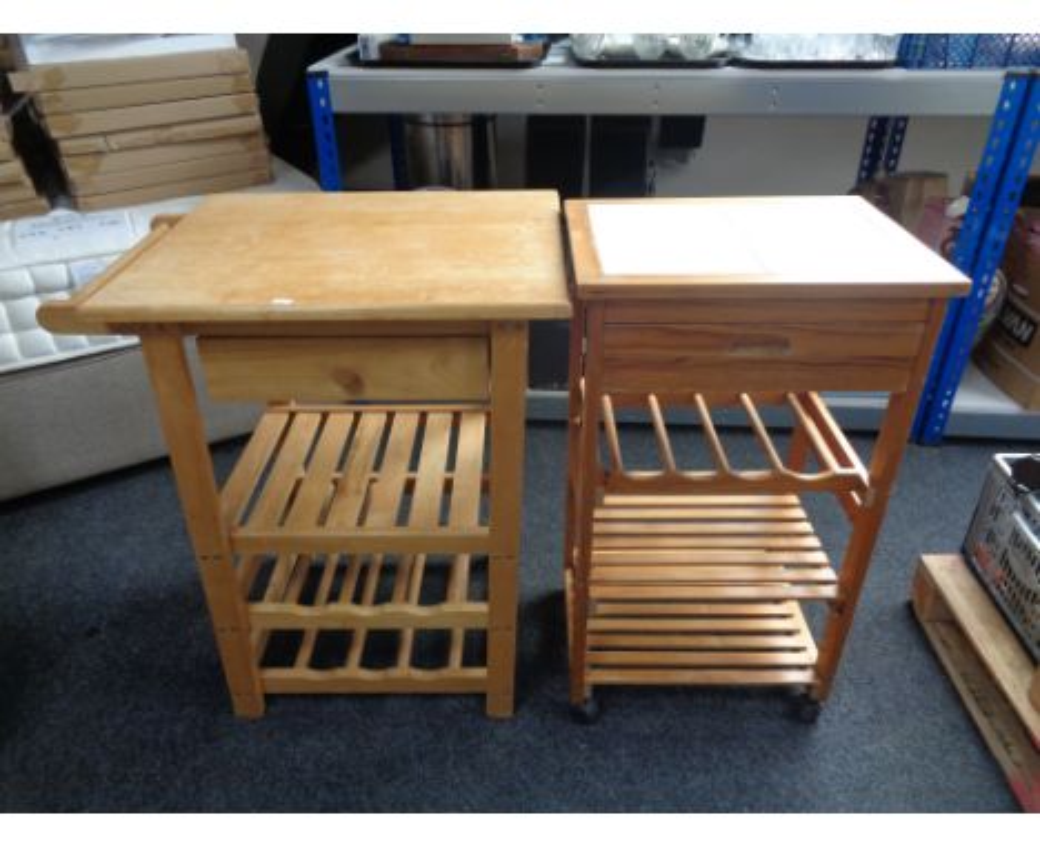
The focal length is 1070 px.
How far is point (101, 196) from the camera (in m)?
2.92
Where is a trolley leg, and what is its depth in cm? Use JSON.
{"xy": [585, 507], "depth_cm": 195.2}
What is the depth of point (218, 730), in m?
2.21
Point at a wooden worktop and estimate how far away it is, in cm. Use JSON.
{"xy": [338, 263], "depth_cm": 179.6}
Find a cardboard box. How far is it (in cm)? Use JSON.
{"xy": [130, 70], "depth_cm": 277.3}
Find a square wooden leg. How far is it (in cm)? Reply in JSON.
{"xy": [203, 516], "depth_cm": 192.1}
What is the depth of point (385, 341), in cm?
174.6
